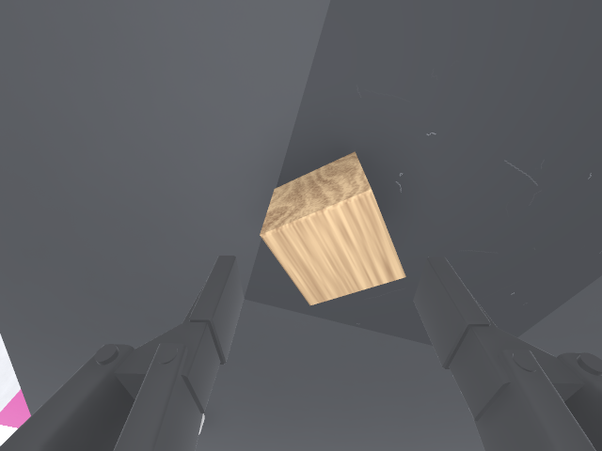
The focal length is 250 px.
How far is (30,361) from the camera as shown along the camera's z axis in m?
0.309

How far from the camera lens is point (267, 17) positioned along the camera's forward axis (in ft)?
0.395

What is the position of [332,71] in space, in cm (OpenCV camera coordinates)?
(1.6, -7.9, 13.1)

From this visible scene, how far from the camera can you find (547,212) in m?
0.169

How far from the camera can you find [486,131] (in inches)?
5.63

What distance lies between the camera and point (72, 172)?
169mm

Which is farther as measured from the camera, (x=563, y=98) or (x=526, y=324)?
(x=526, y=324)

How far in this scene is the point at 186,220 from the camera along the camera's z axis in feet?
0.610

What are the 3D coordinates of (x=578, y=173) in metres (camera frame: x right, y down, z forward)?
(0.168, -0.032, 0.154)

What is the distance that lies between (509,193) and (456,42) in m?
0.098

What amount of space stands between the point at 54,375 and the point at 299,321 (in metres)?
0.341

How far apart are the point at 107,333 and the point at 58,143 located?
8.10 inches

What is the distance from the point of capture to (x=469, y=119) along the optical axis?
140 millimetres

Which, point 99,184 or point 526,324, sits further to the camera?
point 526,324

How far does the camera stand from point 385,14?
118 millimetres

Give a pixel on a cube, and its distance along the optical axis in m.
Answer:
(330, 233), 0.118 m

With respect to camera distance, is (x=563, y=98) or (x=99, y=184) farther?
(x=99, y=184)

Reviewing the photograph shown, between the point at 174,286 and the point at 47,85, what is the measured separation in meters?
0.158
